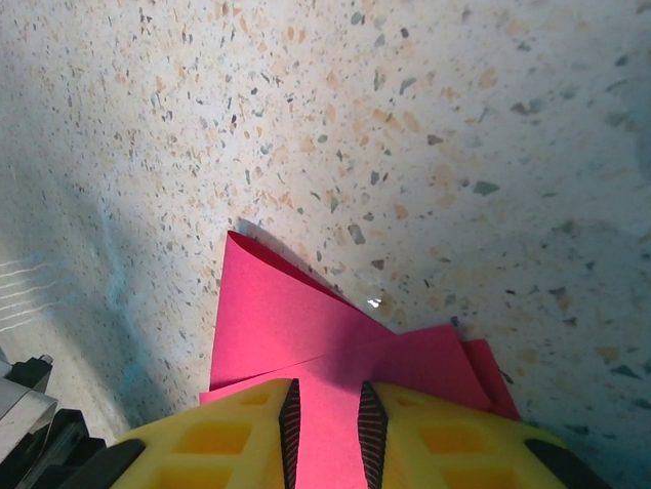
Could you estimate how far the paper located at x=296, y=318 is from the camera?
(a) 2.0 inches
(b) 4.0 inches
b
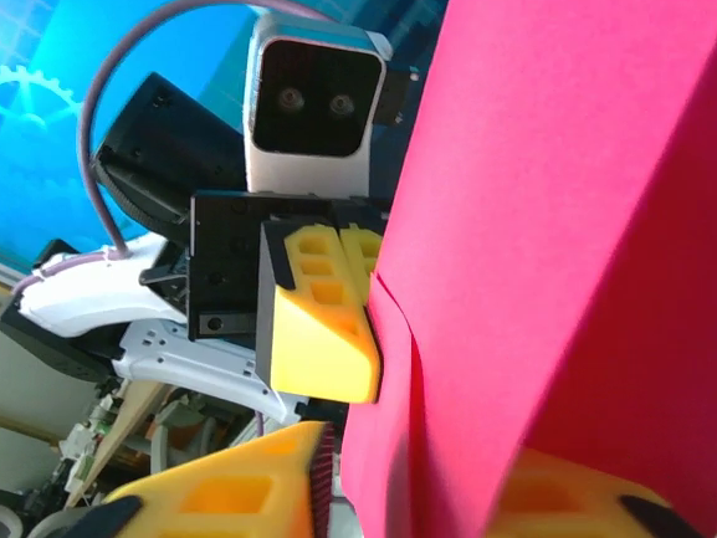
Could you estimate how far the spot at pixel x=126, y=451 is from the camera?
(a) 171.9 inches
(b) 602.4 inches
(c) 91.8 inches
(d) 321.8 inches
c
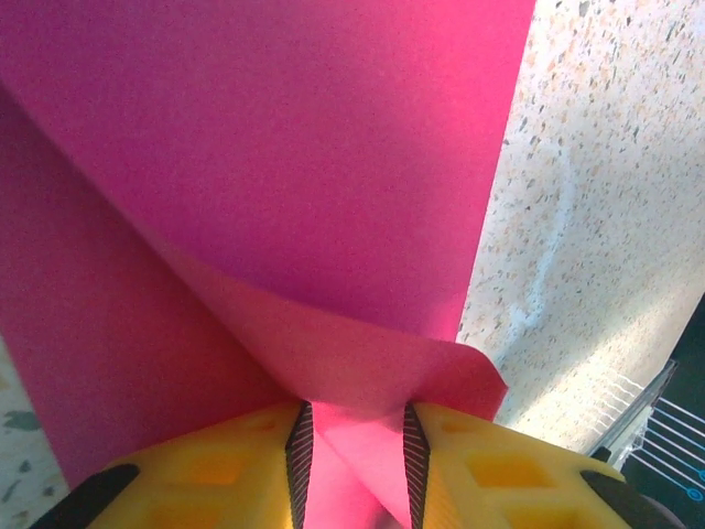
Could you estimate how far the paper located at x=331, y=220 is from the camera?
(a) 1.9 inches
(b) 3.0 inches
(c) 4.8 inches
b
